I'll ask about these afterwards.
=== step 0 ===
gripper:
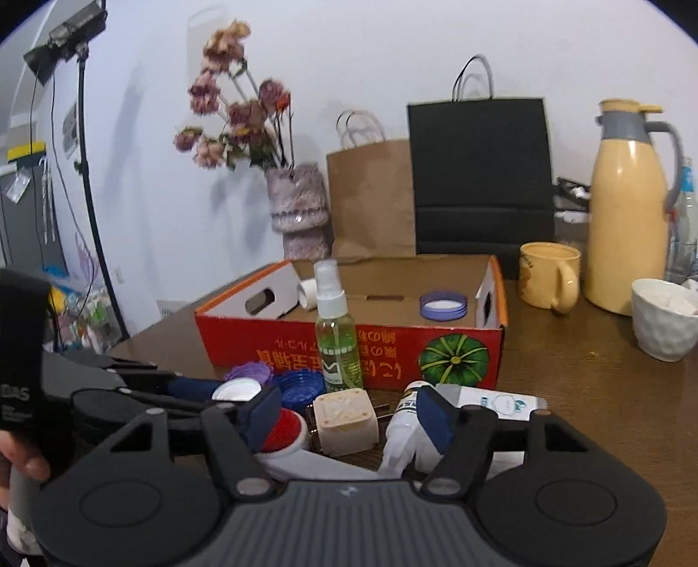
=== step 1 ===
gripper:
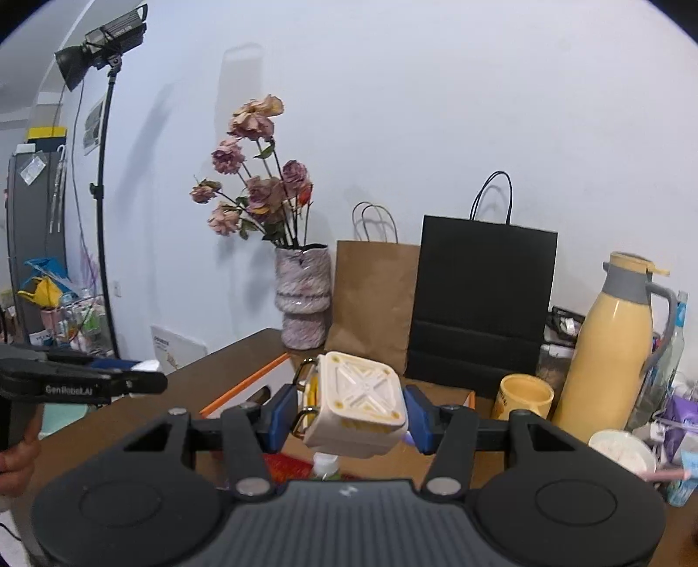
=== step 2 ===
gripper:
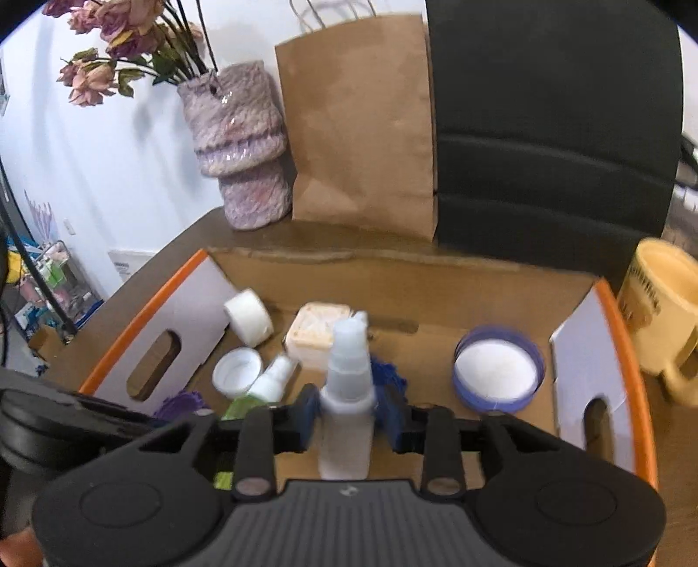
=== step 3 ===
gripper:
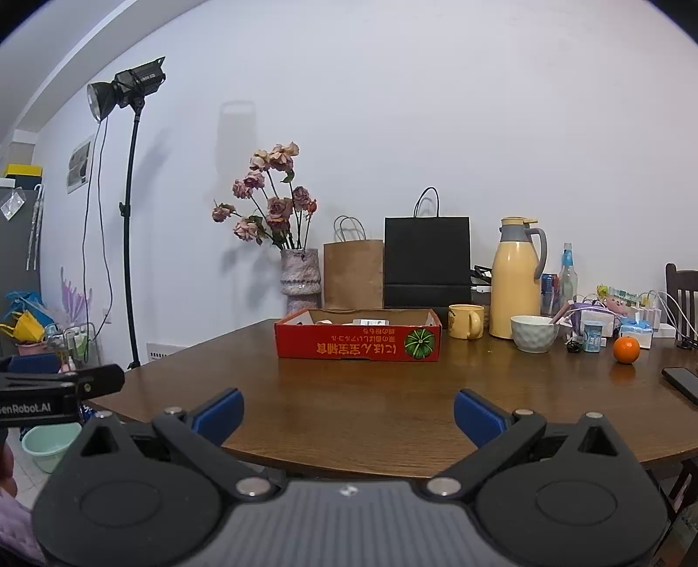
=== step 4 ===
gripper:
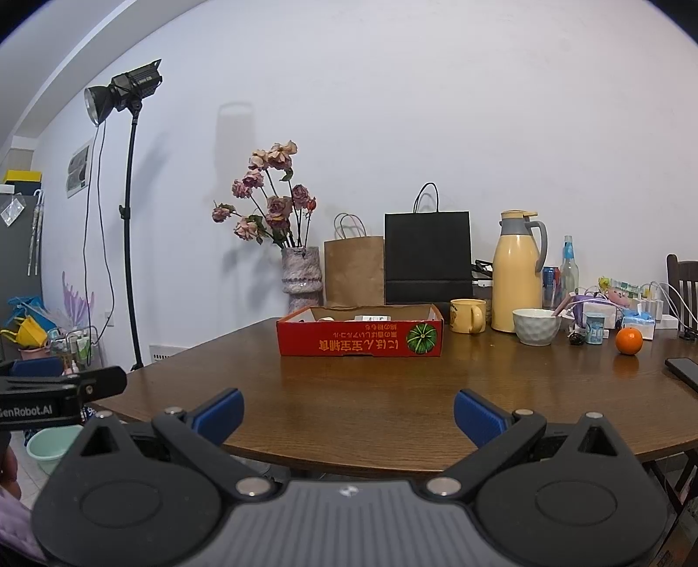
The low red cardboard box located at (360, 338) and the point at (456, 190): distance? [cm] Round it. about 64 centimetres
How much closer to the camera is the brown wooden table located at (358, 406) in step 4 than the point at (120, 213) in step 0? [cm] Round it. 79 centimetres
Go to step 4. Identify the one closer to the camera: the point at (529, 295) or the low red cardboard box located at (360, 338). the low red cardboard box located at (360, 338)
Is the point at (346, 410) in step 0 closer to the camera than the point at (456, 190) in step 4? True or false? true
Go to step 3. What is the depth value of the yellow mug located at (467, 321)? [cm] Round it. about 77 centimetres
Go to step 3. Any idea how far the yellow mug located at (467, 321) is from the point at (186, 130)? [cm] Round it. about 142 centimetres
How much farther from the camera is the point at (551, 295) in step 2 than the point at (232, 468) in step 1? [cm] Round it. 14 centimetres
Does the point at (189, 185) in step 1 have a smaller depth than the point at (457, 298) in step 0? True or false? false
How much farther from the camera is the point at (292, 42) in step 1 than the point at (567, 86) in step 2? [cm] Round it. 49 centimetres
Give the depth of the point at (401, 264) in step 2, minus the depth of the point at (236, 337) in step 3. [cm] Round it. -62 centimetres
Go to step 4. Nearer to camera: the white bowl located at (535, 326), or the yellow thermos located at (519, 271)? the white bowl
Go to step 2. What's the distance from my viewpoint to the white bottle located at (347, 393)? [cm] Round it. about 12 centimetres
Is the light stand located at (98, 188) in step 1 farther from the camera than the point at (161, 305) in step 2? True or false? true
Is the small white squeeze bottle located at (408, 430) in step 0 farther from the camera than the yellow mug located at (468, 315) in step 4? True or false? false
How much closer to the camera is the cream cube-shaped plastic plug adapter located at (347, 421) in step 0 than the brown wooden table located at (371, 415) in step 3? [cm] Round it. 18 centimetres
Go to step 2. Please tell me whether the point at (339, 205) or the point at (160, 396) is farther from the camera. the point at (339, 205)
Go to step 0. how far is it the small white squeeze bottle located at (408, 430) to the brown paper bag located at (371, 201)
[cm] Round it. about 53 centimetres
